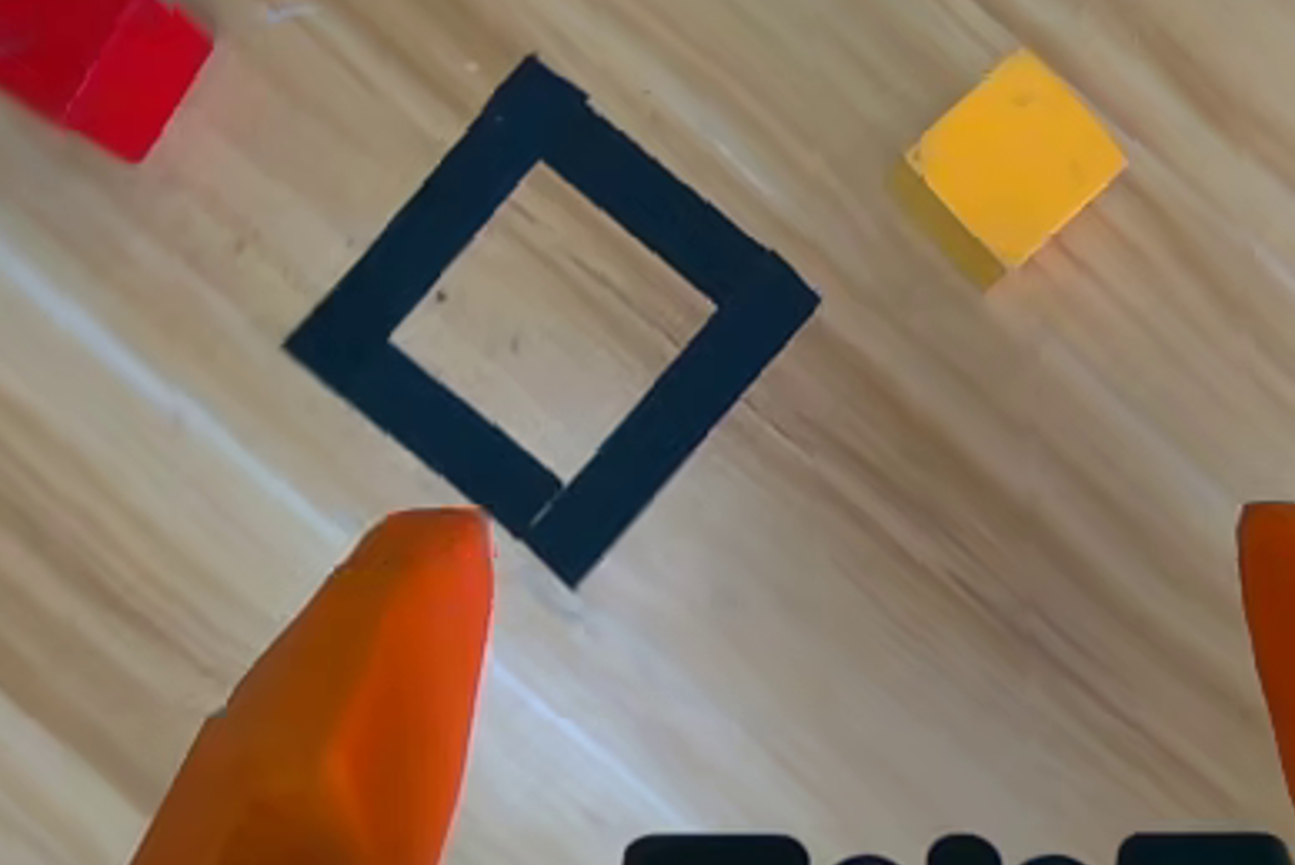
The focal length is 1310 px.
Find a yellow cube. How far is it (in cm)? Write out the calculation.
Position in the image: (1019, 158)
Edges: (935, 235), (1079, 100)
Size in pixels = sqrt((1079 - 935)**2 + (235 - 100)**2) = 197 px
Actual size ~ 4.7 cm
Depth = focal length * actual size / size in pixels = 1310 * 4.7 / 197 = 31.3 cm
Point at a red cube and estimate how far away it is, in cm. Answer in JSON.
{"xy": [38, 15], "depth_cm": 30.6}
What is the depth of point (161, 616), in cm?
34.7
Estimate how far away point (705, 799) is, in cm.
35.0
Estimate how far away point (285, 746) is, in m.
0.10
